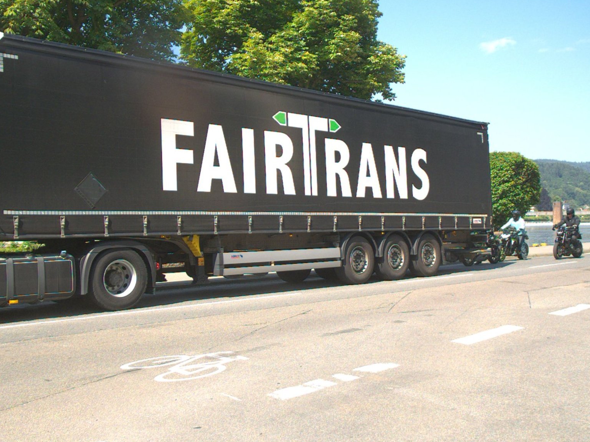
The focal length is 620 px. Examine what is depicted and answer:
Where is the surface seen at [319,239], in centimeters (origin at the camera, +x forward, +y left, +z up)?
(1388, -55, -40)

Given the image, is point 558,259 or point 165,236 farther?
point 558,259

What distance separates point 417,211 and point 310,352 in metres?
8.98

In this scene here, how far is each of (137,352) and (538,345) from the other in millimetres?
4617

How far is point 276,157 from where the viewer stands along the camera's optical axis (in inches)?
489

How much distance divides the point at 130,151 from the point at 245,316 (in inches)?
128

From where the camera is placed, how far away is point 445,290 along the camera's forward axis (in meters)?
12.2

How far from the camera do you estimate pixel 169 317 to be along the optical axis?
357 inches

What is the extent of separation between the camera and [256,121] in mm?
11999

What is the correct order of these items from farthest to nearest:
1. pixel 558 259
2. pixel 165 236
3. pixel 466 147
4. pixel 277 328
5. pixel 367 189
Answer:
pixel 558 259 > pixel 466 147 > pixel 367 189 > pixel 165 236 > pixel 277 328

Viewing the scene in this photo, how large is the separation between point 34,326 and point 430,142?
10.7 metres

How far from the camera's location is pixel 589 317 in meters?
9.23

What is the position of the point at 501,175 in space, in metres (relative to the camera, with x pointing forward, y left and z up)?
(28.63, -9.39, 2.00)

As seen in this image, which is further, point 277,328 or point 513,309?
point 513,309

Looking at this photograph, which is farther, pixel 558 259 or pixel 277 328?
pixel 558 259

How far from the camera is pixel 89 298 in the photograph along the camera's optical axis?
1010cm

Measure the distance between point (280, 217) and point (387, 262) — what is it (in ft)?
11.6

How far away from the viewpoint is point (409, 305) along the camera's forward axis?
1031cm

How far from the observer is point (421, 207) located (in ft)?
51.0

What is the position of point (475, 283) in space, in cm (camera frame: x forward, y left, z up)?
(1342, -387, -127)

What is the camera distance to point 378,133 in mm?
14622

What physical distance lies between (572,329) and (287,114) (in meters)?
6.69

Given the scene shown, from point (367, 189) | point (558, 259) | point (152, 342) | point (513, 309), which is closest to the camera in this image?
point (152, 342)
